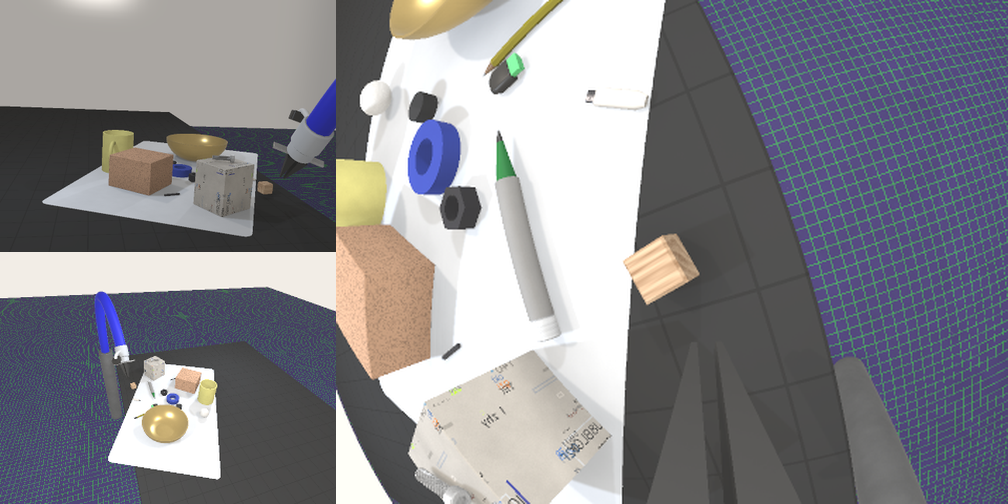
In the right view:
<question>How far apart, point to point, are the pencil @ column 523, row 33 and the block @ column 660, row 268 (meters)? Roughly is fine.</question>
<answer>Close to 0.21 meters.</answer>
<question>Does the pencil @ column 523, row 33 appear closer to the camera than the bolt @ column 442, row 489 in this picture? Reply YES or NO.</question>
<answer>NO</answer>
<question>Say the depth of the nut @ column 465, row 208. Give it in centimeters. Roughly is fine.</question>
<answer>It's 21 centimeters away.</answer>
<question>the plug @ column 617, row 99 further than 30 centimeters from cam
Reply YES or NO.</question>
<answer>NO</answer>
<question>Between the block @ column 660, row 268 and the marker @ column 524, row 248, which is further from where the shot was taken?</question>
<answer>The marker is further.</answer>
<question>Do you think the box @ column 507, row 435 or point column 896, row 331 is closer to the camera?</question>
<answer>The box @ column 507, row 435.</answer>
